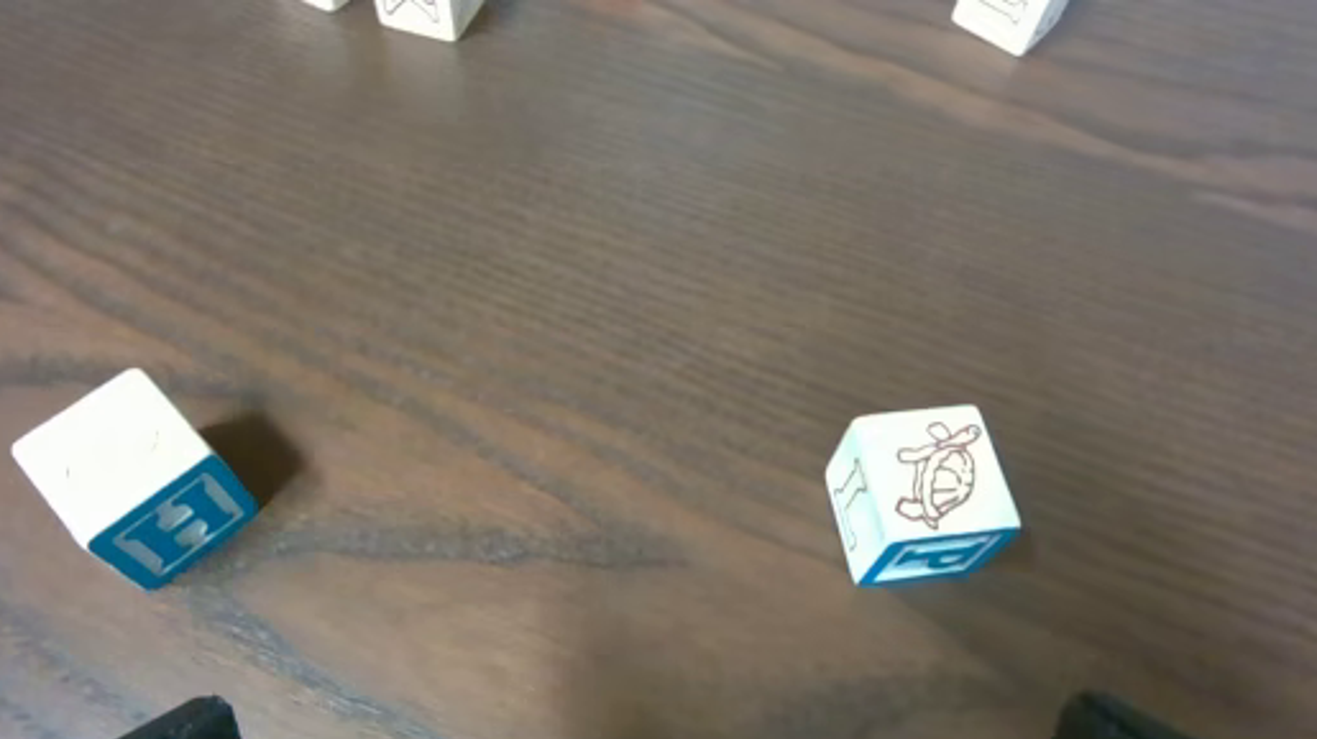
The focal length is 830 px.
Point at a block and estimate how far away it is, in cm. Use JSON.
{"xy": [149, 499], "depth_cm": 16.7}
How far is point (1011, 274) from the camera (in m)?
0.241
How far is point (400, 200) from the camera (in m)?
0.244
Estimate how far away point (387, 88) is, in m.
0.266
